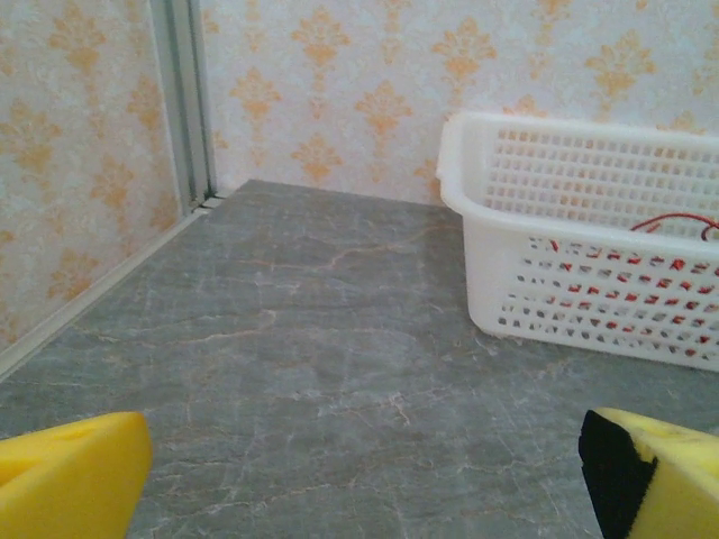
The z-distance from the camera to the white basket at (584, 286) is 9.8 inches.
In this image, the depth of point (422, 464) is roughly 8.7 inches.
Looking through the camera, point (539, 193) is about 17.7 inches away.
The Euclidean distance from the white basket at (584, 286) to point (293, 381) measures 7.0 inches.
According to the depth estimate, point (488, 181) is 17.8 inches from the camera.
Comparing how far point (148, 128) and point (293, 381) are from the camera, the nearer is point (293, 381).
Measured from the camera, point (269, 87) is 18.8 inches away.
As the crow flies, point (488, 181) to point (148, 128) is 13.9 inches.
